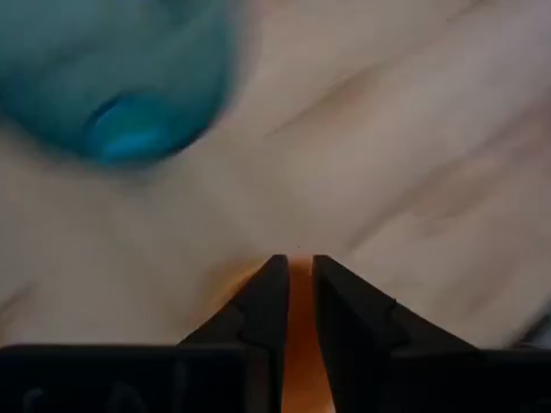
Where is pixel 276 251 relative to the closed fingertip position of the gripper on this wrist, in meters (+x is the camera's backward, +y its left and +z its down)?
(-0.187, 0.007, 0.016)

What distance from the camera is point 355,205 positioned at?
36.8cm

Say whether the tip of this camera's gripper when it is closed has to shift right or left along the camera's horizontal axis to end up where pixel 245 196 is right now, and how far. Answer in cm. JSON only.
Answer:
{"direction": "left", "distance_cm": 3.1}

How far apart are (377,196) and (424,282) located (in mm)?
104

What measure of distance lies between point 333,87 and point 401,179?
4.56 inches

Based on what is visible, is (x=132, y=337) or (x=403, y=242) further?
(x=403, y=242)

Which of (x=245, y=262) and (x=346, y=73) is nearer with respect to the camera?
(x=245, y=262)

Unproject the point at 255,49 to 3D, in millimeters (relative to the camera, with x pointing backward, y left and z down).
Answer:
(-344, 19, -145)

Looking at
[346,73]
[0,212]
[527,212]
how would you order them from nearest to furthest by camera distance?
[0,212]
[346,73]
[527,212]

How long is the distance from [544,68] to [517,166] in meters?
0.131

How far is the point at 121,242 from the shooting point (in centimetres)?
26.2

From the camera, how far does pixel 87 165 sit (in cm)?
25.7

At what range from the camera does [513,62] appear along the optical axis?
0.438 metres

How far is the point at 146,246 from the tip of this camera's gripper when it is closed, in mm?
187

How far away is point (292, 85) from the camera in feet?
1.158

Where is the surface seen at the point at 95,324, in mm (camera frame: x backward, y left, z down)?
(-257, 127, 83)

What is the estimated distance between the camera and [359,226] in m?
0.368

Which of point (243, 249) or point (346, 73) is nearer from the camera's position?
point (243, 249)

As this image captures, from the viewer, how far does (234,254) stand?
0.938 feet

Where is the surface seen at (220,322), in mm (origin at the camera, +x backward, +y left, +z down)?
(-64, 10, 20)

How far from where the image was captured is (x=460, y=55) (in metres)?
0.415

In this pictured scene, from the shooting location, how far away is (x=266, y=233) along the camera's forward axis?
0.965 feet

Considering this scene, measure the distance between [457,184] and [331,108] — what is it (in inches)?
6.48

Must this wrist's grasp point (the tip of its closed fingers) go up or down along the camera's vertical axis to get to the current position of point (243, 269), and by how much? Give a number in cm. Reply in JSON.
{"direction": "down", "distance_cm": 2.8}

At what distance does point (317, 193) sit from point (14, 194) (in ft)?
0.799

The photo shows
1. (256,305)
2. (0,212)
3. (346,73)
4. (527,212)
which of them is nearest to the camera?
(256,305)
